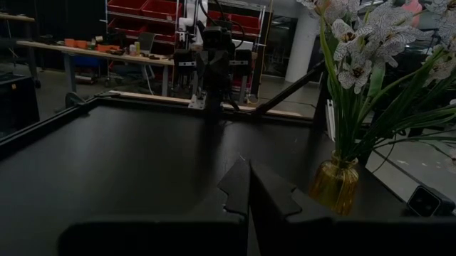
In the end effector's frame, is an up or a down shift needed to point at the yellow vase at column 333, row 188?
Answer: down
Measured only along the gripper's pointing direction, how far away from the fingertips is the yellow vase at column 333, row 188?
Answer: 17.0 centimetres
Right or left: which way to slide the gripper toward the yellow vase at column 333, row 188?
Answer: right
